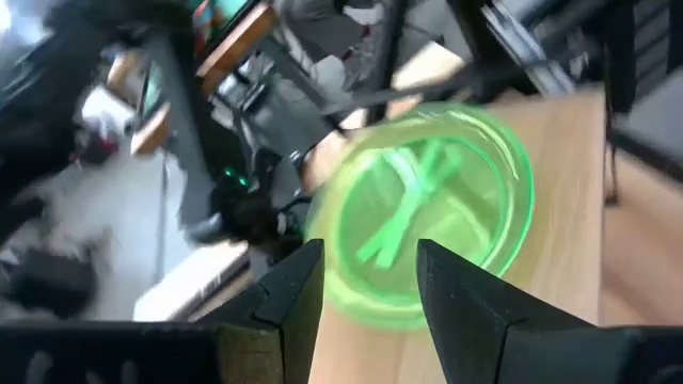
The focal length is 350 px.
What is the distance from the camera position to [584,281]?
0.499 ft

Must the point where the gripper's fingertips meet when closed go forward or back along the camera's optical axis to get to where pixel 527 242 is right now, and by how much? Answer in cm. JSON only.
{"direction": "forward", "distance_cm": 6.4}

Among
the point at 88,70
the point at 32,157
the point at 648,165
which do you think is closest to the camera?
the point at 32,157

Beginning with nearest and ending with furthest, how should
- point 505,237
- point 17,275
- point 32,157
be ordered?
point 505,237
point 32,157
point 17,275

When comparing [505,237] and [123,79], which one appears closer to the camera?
[505,237]

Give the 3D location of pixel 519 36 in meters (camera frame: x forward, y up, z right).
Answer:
(0.335, 0.155, 0.172)

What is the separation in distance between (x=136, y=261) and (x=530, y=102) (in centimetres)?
338.1

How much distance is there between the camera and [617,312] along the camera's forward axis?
0.254 meters

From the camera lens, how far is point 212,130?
0.424 metres

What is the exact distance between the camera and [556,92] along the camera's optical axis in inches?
13.15

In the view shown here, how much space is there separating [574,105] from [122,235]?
4023 mm

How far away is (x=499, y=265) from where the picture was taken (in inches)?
6.86

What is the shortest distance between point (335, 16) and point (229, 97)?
1226mm

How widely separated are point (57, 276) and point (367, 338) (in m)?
3.658

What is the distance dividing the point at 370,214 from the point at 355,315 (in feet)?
0.213

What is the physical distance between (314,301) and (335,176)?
0.626ft

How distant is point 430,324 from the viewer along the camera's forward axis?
92mm

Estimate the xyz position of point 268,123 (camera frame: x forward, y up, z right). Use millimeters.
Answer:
(2387, 496, -521)

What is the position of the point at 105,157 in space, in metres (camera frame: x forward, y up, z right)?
(5.004, 0.551, -3.490)

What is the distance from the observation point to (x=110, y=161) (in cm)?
502.6

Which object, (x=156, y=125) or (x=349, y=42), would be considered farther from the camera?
(x=349, y=42)

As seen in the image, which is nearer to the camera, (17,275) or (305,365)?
(305,365)

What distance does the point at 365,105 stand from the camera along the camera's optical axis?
0.321m

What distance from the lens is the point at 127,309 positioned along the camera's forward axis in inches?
104.45

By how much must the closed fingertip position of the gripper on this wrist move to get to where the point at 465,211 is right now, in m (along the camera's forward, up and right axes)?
(0.084, 0.010, 0.058)

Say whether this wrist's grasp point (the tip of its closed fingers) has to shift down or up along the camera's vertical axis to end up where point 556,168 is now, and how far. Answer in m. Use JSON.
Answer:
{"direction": "up", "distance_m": 0.033}

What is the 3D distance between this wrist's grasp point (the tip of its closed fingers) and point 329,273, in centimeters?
12.6
